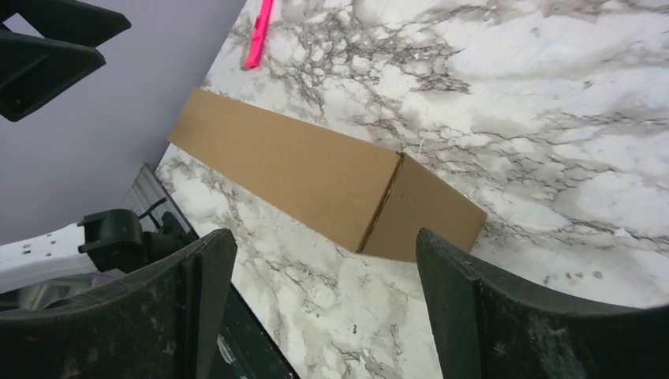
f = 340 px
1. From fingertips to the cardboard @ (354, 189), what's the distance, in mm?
52 mm
